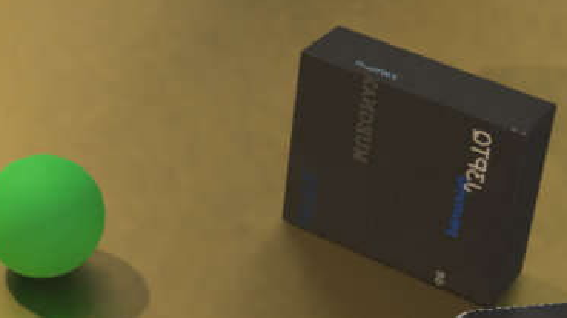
1. What's the z-distance of the point at (274, 114) from the camera?
A. 65.0 cm
B. 105.5 cm
C. 171.2 cm
D. 40.1 cm
A
2. Can you tell how far the ball at pixel (42, 215) is from the camera?
A. 51.3 cm
B. 356.4 cm
C. 186.8 cm
D. 97.9 cm
A
3. Estimate the camera's range to the box at pixel (415, 162).
A. 53.7 cm
B. 112.9 cm
A
4. From the ball at pixel (42, 215), how far is the point at (195, 123)?
A. 20.0 cm
B. 29.5 cm
C. 9.3 cm
D. 13.6 cm
D
5. How far is the point at (274, 114) away from the point at (535, 303)?
A. 15.5 cm
B. 8.4 cm
A
